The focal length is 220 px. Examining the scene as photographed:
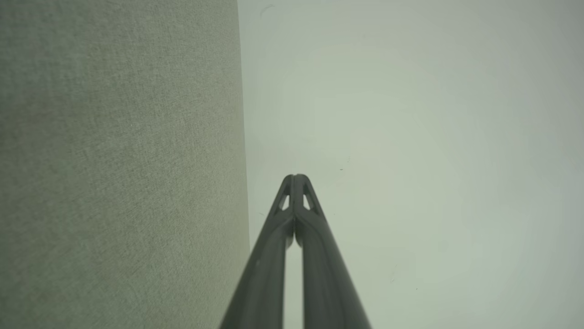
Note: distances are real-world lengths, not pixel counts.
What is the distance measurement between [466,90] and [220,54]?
1.920 feet

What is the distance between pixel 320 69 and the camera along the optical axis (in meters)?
0.544

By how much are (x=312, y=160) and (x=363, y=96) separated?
0.218 meters

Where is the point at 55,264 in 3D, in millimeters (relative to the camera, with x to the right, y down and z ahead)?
(-111, 50, 97)

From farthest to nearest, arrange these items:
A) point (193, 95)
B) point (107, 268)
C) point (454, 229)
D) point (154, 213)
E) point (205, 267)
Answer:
1. point (454, 229)
2. point (205, 267)
3. point (193, 95)
4. point (154, 213)
5. point (107, 268)

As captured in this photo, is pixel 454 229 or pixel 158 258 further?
pixel 454 229

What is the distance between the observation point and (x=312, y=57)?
0.537 m

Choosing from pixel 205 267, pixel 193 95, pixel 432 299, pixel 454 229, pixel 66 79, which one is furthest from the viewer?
pixel 432 299

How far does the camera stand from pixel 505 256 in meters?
0.680

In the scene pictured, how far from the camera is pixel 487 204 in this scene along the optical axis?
0.626 metres

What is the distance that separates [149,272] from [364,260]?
2.463 feet

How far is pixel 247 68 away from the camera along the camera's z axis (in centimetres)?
55.7

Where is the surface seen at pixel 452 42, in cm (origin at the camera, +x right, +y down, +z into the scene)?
(37.0, -26.6, 49.2)

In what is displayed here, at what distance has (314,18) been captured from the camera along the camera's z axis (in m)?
0.506

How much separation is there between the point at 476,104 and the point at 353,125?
0.994 feet

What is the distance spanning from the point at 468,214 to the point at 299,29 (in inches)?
28.01

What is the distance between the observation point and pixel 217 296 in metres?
0.284

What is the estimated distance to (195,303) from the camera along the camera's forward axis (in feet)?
0.735

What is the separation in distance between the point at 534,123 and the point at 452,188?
247 millimetres

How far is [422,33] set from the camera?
1.620 ft

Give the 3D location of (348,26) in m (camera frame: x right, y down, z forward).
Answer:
(0.131, -0.304, 0.504)

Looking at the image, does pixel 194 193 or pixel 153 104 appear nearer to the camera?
pixel 153 104

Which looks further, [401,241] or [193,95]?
[401,241]
